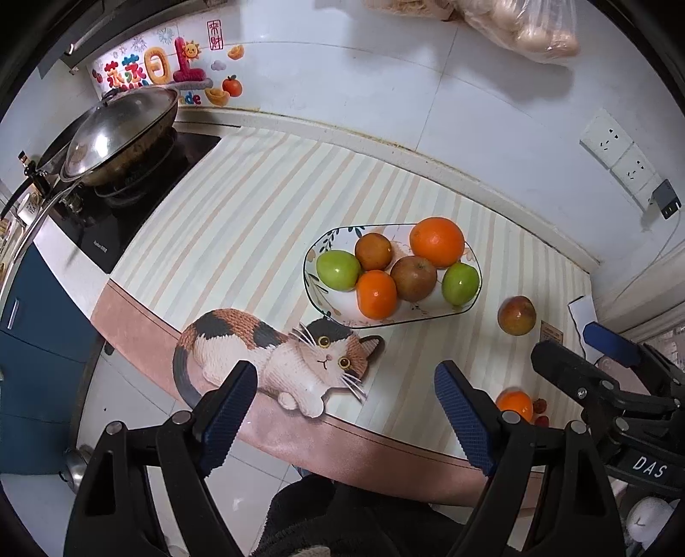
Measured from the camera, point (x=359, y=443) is 298mm away.
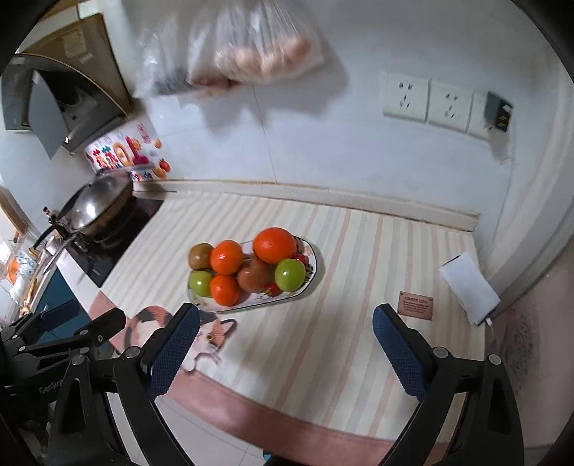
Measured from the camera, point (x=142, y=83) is 289mm away.
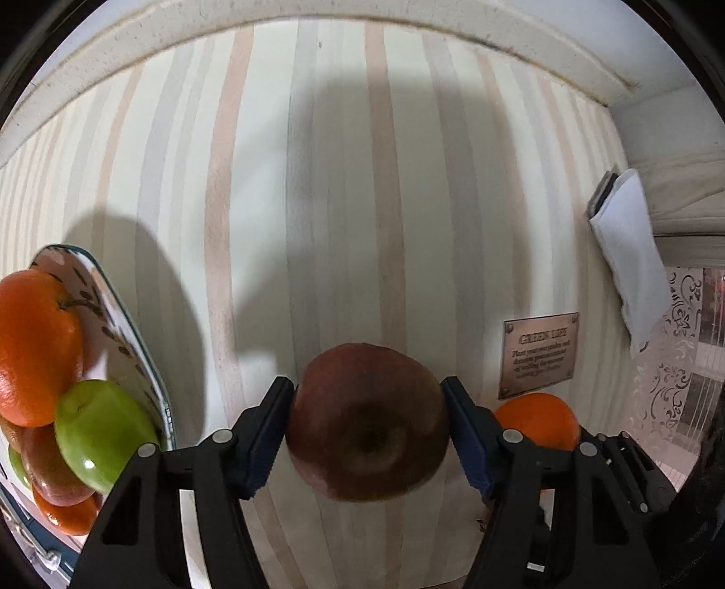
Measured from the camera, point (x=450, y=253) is 135mm away.
